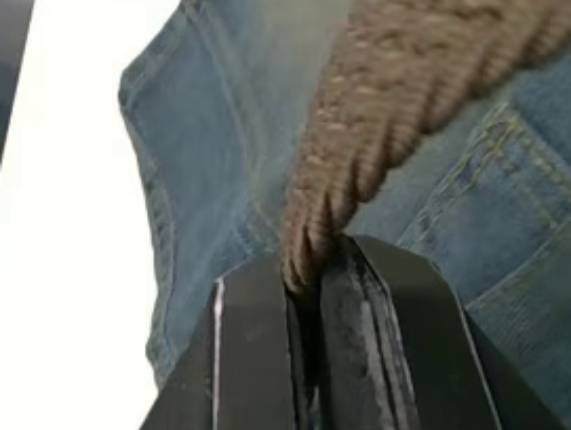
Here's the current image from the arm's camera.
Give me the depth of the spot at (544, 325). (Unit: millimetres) 151 mm
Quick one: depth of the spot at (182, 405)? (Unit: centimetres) 6.8 cm
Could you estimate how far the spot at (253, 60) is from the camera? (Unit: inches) 12.8 in
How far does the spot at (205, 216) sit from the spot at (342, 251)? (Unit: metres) 0.239 m
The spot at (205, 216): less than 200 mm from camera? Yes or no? No
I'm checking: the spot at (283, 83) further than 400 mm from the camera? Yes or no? No
